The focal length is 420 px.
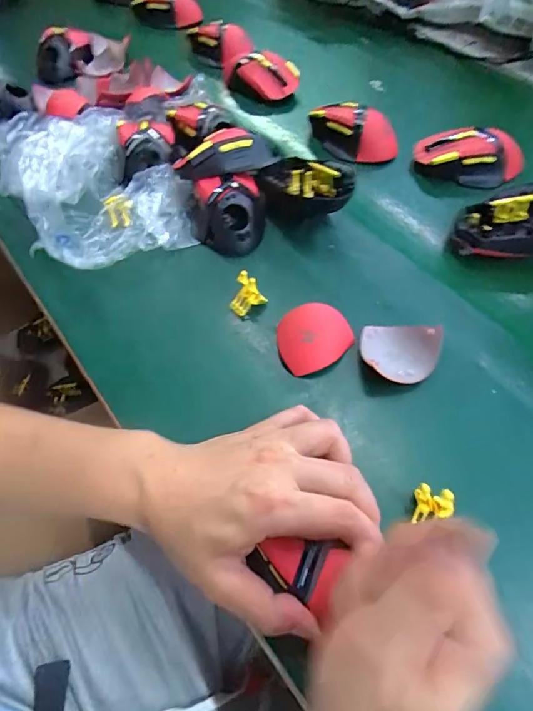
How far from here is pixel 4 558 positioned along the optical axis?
48.1cm

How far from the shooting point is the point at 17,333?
0.746 meters

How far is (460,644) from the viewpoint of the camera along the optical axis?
0.164 metres

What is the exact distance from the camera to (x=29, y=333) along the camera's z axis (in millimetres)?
746

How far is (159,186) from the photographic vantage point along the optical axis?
43.8 cm

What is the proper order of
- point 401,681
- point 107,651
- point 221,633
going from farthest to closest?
point 221,633, point 107,651, point 401,681

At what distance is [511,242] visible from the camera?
1.284 ft

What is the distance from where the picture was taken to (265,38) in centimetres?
74.6

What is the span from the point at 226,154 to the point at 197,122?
0.103 meters

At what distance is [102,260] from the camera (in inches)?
16.19

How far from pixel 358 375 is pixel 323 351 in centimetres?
3.6

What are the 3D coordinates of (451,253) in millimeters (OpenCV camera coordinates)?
(192, -106, 437)

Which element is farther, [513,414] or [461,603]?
[513,414]

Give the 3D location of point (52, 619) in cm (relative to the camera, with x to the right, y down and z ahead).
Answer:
(-18.6, 23.0, 36.8)

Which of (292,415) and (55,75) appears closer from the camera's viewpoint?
(292,415)

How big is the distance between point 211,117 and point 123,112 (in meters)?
0.123

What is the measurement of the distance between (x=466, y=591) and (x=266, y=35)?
2.893 feet

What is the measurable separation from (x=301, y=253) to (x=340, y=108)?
0.687 ft

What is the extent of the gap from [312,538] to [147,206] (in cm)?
34.5

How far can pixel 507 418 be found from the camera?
0.324m

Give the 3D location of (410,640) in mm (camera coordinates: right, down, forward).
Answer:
(56, 110, 164)

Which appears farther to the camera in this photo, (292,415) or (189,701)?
(189,701)

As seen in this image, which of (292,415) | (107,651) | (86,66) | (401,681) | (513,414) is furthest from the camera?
(86,66)
